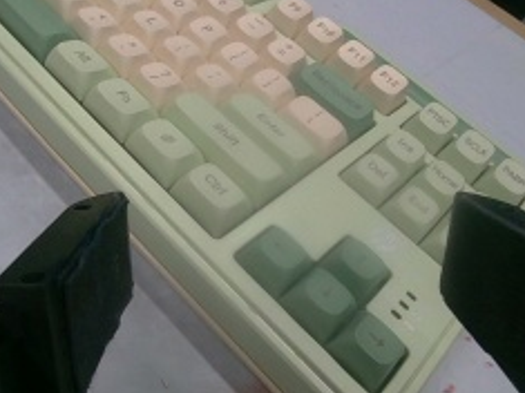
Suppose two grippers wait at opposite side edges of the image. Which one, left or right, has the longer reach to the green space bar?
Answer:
right
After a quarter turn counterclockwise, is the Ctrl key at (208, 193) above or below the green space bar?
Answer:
above
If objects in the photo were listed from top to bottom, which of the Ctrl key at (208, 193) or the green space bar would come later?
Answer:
the Ctrl key
